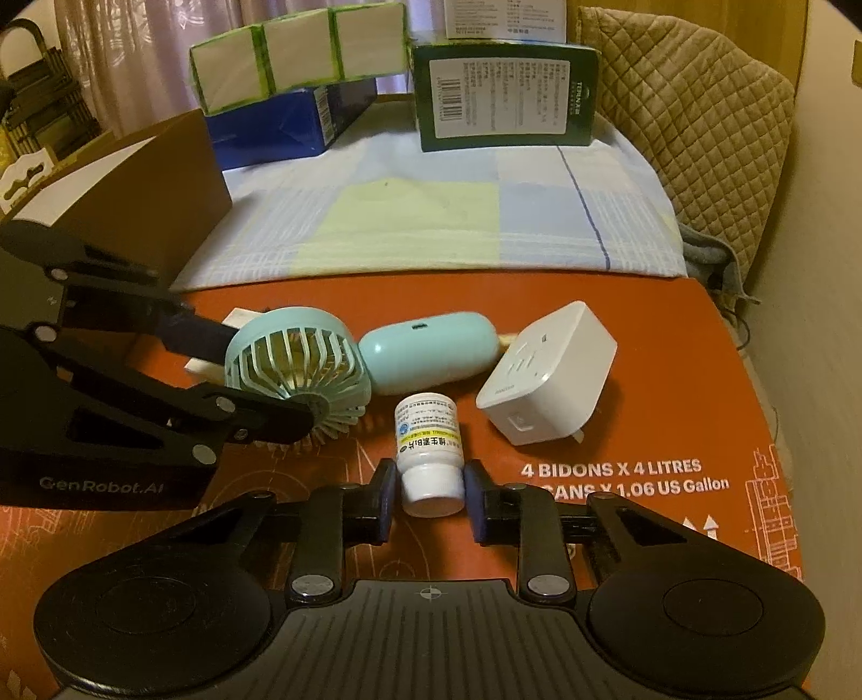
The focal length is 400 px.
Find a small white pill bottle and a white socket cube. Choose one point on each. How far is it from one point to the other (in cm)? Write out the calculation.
Small white pill bottle: pixel (429, 431), depth ~ 13.2 cm
White socket cube: pixel (544, 377), depth ~ 13.2 cm
Gap in the image plane ~ 4.3 cm
Depth gap = 13.2 - 13.2 = 0.0 cm
Distance = sqrt(gap in the image plane**2 + depth gap**2) = sqrt(4.3**2 + 0.0**2) = 4.3 cm
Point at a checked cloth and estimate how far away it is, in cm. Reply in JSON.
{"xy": [431, 216], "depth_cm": 28.4}
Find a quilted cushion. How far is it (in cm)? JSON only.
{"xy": [701, 108], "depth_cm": 39.4}
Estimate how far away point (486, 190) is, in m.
0.307
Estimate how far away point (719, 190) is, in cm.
47.3
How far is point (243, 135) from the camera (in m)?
0.374
